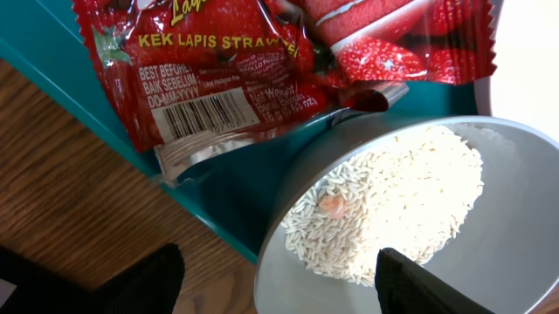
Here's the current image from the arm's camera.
need to line the fingers up with the teal tray at (x=228, y=196), which way, left or right?
Answer: Left.
In gripper-forward terms, how far away is the teal tray at (x=228, y=196) from the tips?
Answer: ~38 millimeters.
